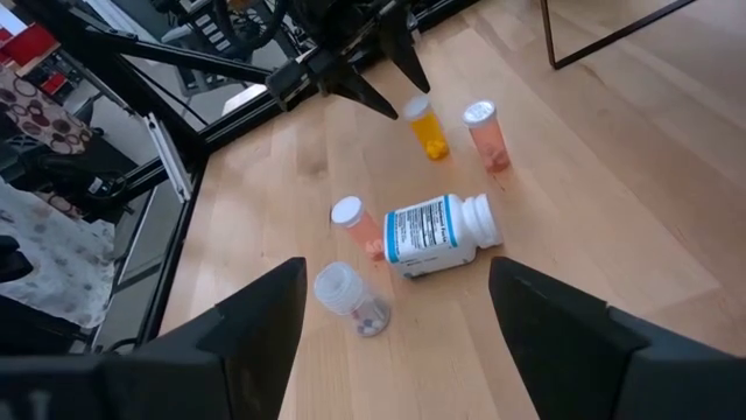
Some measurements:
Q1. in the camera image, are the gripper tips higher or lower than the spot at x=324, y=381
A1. Higher.

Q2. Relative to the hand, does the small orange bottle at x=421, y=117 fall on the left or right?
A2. Right.

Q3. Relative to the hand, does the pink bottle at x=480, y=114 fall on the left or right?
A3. Right.

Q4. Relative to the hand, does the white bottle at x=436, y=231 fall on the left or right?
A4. Right.

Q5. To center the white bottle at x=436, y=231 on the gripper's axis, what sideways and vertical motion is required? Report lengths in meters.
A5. Right 0.037 meters / down 0.055 meters.

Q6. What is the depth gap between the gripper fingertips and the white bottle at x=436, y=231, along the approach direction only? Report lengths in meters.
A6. 0.156 meters.

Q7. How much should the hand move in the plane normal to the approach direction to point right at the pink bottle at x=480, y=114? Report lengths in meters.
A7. Right 0.075 meters / up 0.021 meters.

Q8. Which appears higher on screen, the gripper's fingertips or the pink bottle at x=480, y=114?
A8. The pink bottle at x=480, y=114.

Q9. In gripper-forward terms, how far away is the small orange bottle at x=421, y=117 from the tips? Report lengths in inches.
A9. 10.2 inches.

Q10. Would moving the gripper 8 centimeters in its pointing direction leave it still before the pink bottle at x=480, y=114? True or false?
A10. True.

